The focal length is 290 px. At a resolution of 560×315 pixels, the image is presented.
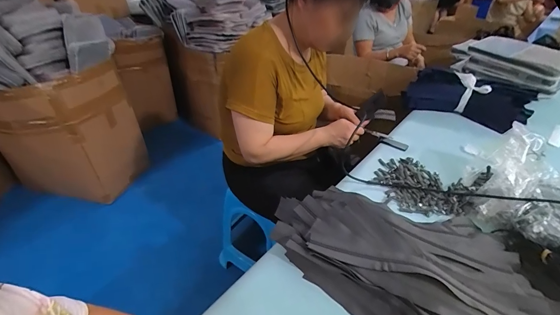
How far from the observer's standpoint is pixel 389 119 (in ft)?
2.78

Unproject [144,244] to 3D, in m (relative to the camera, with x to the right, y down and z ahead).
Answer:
(-0.721, 0.460, 1.530)

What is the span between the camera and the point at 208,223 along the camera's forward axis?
5.001 ft

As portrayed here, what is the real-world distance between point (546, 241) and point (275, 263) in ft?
1.42

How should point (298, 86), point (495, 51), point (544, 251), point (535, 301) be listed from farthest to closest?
point (495, 51) > point (298, 86) > point (544, 251) > point (535, 301)

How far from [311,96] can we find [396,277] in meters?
0.63

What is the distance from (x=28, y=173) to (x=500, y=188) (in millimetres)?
1929

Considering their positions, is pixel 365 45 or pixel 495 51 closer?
pixel 495 51

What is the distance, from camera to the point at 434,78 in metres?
0.97

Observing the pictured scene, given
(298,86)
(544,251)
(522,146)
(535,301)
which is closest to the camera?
(535,301)

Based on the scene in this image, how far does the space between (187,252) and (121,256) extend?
1.165 feet

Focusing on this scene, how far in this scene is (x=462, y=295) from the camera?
15.12 inches

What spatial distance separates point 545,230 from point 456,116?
1.849ft

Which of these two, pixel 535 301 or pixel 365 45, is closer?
pixel 535 301

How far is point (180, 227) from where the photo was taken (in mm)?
1544

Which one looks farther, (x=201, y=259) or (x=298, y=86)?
(x=201, y=259)

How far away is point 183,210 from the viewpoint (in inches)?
62.81

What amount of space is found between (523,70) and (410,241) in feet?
3.19

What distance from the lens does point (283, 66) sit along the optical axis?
29.68 inches

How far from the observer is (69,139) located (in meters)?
1.33

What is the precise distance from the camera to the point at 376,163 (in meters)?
0.71

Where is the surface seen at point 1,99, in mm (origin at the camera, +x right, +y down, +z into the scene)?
(-1131, -237, 1168)

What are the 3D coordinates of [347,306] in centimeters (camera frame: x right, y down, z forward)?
(9.7, 21.3, 41.1)
